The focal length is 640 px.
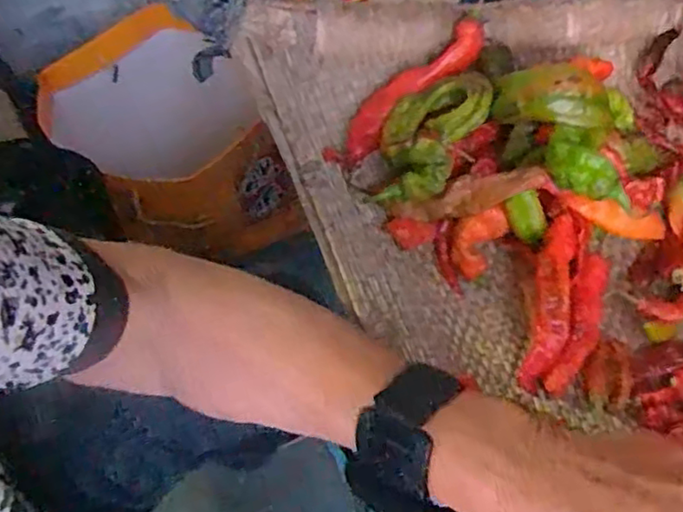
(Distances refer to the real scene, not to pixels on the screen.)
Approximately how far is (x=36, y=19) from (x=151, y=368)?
0.649 m

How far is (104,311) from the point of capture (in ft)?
0.940

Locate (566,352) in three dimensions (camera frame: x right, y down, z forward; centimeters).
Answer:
(15.0, 6.4, 42.7)

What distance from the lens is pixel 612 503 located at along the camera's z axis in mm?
244

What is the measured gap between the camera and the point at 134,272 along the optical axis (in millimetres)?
308

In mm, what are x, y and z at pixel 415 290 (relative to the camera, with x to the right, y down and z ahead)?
(54, 25, 468)

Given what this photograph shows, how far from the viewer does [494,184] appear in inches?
17.45

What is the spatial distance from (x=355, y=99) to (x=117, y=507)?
1.143ft

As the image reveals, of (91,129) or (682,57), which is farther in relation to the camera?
(91,129)

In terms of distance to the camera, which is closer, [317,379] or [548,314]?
[317,379]

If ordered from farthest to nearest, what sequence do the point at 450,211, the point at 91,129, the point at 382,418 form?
1. the point at 91,129
2. the point at 450,211
3. the point at 382,418

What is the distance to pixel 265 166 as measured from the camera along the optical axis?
75.1cm

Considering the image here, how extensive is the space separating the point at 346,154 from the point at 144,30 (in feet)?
1.278

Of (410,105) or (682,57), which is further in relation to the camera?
(682,57)

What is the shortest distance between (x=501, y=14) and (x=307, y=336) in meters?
0.344

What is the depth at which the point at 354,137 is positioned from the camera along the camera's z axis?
49.5 centimetres

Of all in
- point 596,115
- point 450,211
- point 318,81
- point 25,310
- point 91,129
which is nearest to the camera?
point 25,310

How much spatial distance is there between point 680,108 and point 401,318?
31.9 cm

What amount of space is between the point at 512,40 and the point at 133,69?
1.463 ft

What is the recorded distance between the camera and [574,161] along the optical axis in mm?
417

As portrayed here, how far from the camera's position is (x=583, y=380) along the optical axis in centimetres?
43.4

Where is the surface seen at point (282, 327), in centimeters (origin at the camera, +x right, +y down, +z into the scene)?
(-2.8, 3.4, 30.4)

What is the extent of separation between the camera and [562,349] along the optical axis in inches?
16.82
